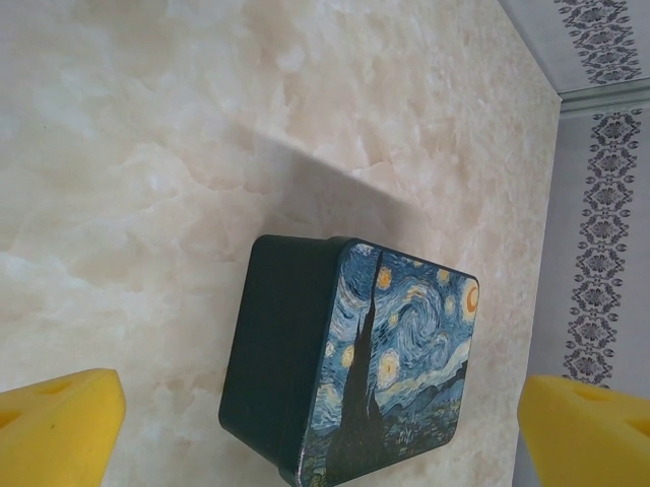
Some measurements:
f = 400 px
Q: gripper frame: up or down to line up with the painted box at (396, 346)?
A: Down.
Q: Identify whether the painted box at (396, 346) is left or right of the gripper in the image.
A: Right.
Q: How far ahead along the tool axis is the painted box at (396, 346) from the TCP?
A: 11.8 cm.
